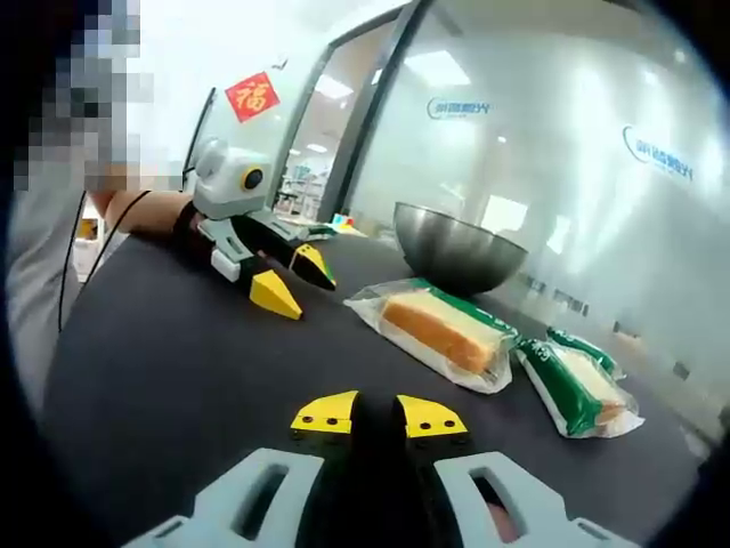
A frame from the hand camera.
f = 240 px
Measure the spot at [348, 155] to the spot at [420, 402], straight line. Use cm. 100.2 cm.
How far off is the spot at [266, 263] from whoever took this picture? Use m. 0.195 m.
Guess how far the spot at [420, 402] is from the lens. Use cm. 9.2 cm.
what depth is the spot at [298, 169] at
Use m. 1.527 m.
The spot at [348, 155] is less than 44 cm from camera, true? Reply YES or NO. NO.
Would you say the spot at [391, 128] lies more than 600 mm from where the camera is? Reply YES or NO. YES.
